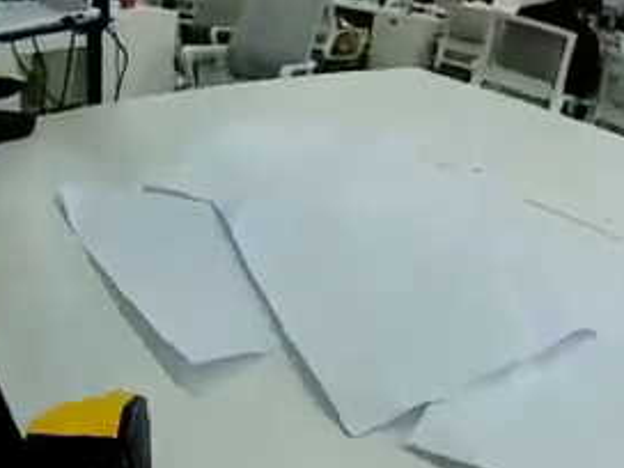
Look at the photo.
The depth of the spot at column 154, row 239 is 16 inches.
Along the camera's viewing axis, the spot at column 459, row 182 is 23 inches out.
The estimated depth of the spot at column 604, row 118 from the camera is 86 inches.
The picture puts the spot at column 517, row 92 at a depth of 86 inches.
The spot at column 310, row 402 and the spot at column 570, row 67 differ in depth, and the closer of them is the spot at column 310, row 402.
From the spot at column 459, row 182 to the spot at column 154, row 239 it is 15 inches.
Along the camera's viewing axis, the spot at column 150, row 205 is 18 inches out.
